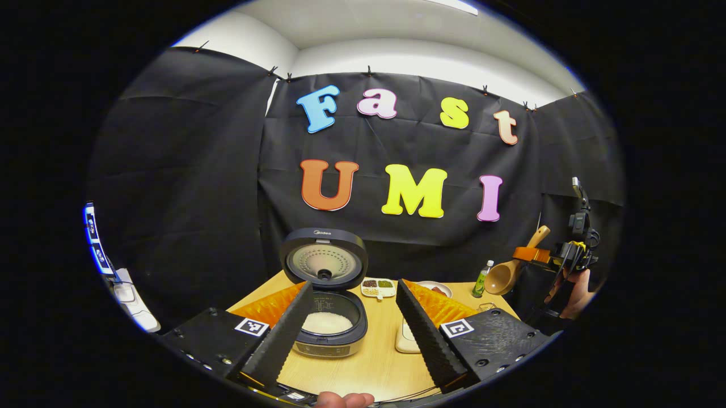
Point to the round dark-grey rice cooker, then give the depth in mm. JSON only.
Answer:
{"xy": [329, 340], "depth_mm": 301}

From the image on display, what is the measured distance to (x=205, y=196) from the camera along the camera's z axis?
65.9cm

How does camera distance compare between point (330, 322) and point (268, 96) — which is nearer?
point (330, 322)

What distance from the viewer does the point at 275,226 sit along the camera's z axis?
3.388 feet

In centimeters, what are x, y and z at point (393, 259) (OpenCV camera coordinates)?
(18.0, 32.6, 93.5)

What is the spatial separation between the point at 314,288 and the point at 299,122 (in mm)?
1037

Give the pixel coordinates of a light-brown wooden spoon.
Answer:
(505, 275)

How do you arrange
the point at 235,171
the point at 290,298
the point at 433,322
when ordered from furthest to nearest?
the point at 235,171
the point at 290,298
the point at 433,322

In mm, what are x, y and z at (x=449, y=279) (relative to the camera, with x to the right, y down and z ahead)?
(527, 491, 906)

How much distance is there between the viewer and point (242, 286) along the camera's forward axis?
2.896ft

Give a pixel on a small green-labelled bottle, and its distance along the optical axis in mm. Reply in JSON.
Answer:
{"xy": [481, 280], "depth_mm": 604}

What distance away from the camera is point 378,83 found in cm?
87.5

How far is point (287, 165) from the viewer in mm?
991

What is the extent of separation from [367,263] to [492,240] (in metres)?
0.81

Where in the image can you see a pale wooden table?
(374, 351)

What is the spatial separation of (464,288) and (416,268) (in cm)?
31.1

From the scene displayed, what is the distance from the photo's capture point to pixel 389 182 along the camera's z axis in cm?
94.8

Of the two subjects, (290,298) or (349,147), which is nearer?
(290,298)

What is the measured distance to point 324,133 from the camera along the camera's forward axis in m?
0.97

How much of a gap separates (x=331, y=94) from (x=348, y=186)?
687 millimetres

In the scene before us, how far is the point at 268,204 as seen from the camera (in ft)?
3.34
